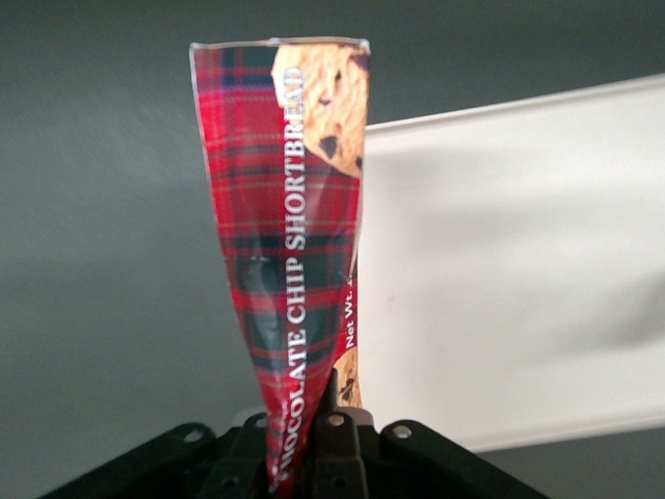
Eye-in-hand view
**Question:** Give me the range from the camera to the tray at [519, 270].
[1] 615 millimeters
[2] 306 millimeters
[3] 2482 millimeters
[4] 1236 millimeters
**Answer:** [2]

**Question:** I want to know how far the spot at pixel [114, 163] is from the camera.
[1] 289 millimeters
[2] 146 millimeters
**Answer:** [1]

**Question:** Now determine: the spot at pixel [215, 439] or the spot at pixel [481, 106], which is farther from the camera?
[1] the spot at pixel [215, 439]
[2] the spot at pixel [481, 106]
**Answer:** [2]

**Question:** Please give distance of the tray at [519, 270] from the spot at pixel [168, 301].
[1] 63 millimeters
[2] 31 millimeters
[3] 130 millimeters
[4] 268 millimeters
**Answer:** [4]

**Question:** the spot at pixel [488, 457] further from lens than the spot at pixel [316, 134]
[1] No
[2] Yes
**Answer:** [2]

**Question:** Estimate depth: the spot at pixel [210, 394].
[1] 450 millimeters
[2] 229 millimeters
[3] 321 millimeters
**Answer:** [3]

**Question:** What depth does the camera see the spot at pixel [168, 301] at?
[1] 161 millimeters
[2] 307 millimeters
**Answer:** [2]

